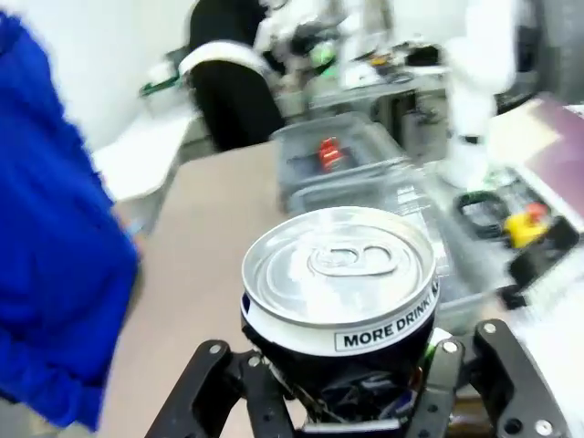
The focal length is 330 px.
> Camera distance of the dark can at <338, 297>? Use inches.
3.7 in.
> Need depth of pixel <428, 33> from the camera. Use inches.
103.4 in.
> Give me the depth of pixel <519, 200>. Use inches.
28.8 in.
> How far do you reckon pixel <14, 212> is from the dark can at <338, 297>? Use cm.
42.8 cm.
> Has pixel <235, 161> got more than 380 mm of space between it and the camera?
Yes.
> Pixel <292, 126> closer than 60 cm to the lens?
No.
